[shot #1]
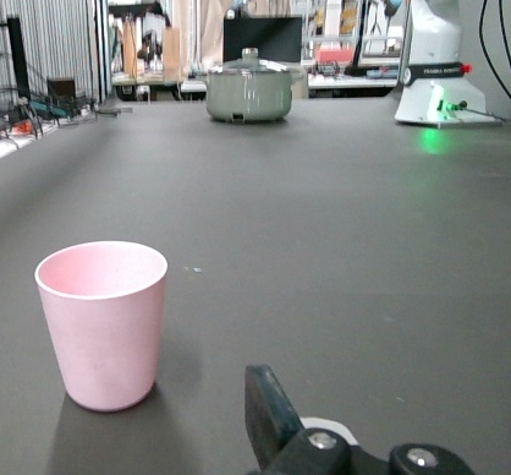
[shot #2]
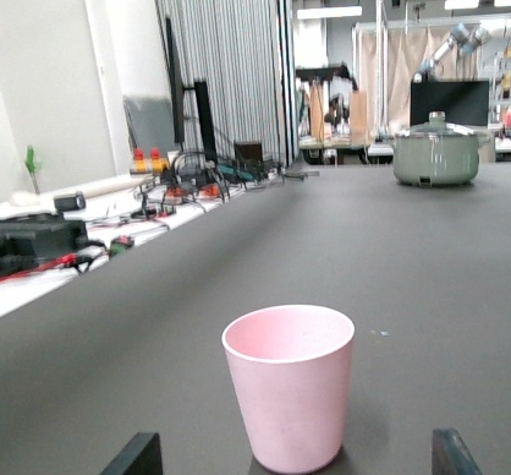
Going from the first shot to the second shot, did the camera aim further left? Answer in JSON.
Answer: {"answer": "yes"}
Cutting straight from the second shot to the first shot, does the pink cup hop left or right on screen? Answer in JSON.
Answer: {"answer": "left"}
